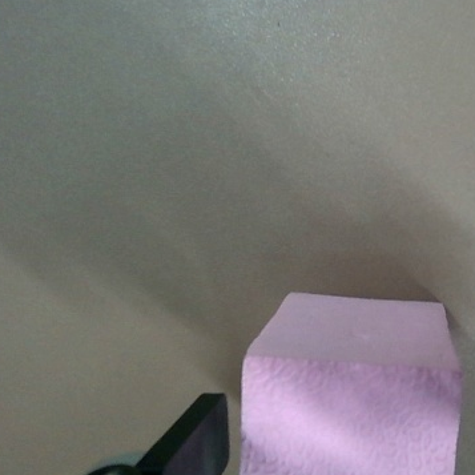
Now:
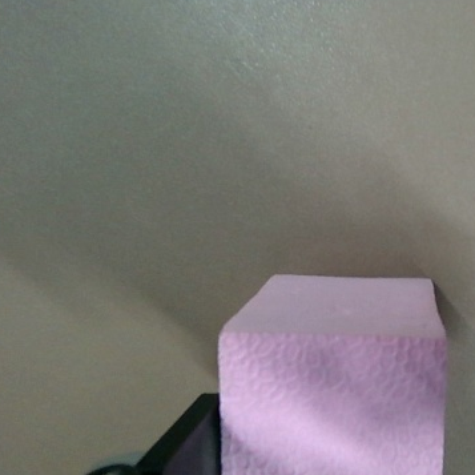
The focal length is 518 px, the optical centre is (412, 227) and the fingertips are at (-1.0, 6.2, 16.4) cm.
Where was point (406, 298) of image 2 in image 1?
[420, 325]
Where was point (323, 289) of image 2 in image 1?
[338, 308]
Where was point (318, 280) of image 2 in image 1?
[331, 297]
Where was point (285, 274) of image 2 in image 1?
[300, 292]
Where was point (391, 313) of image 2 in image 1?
[408, 340]
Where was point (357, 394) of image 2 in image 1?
[375, 420]
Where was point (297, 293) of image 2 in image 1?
[314, 314]
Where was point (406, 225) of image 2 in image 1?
[418, 248]
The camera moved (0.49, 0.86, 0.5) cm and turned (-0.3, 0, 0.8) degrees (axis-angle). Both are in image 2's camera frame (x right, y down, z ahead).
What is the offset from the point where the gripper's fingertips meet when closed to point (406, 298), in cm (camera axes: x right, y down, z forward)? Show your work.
Match in image 1: (420, 325)
Lens distortion: small
With the camera's turn undone = (420, 325) rotated by (0.3, 0, -0.8) degrees = (421, 322)
Shift in y = 322 - 298 = 24 px
Pixels from centre = 322 - 227 = 95 px
Depth = (focal length * move down - pixels from centre * move ahead) / shift = (518 * 0.86 - 95 * 0.5) / 24 = (445.48 - 47.5) / 24 = 397.98 / 24 = 16.6 cm
Right of the camera = (x - centre x) * depth / focal length = (406 - 412) * 16.6 / 518 = -0.2 cm
Down from the camera = (y - centre y) * depth / focal length = (298 - 227) * 16.6 / 518 = 2.3 cm
Offset = (right, down, depth) - fingertips = (-0.2, 2.3, 16.6) - (-1.0, 6.2, 16.4) = (0.8, -3.9, 0.2) cm
Between the fingers? no
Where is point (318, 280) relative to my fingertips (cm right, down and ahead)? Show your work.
Match in image 1: (331, 297)
Lens distortion: small, but there's too little parallax to triangulate reliably
Estimated depth ~ 18.8 cm
Right of the camera = (x - centre x) * depth / focal length = (318 - 412) * 18.8 / 518 = -3.4 cm
Down from the camera = (y - centre y) * depth / focal length = (280 - 227) * 18.8 / 518 = 1.9 cm
Offset = (right, down, depth) - fingertips = (-3.4, 1.9, 18.8) - (-1.0, 6.2, 16.4) = (-2.4, -4.3, 2.4) cm
Between the fingers? no
